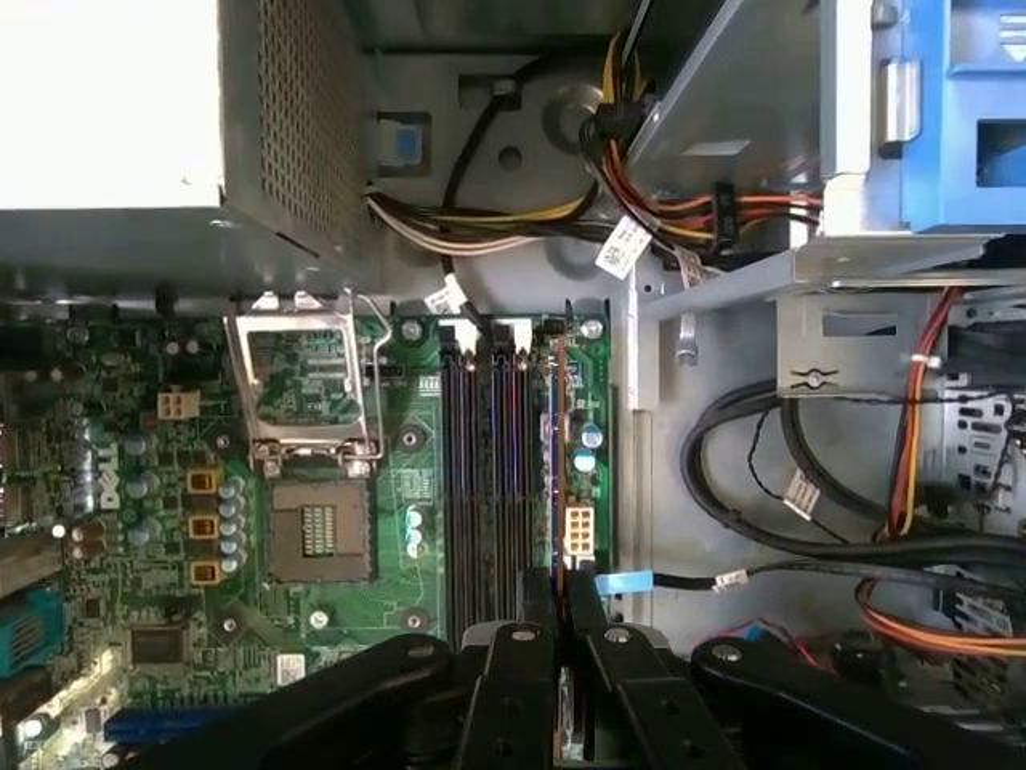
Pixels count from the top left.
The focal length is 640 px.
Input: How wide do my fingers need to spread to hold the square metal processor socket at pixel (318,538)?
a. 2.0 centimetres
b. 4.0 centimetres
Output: b
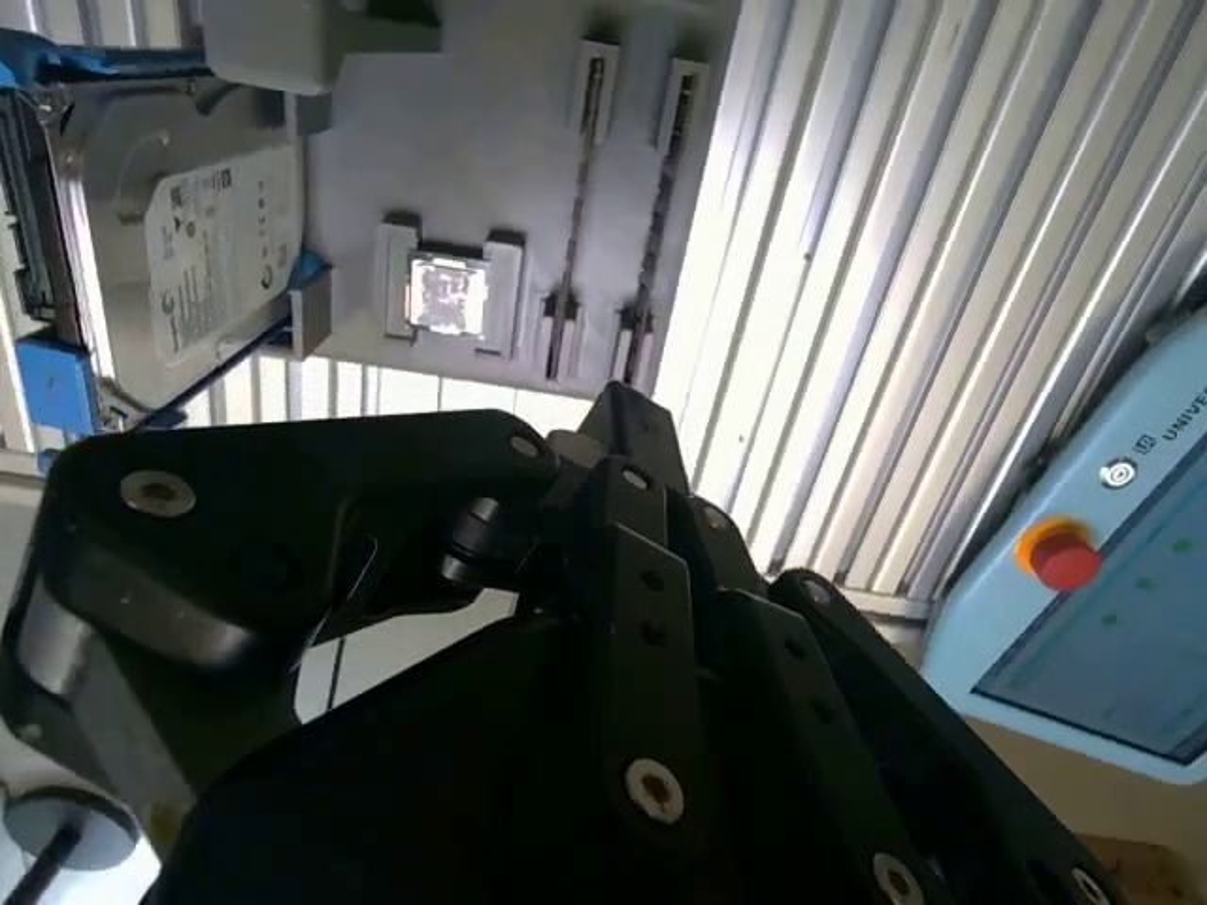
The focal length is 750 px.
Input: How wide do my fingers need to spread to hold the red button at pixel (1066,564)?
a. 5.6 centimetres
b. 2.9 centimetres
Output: b
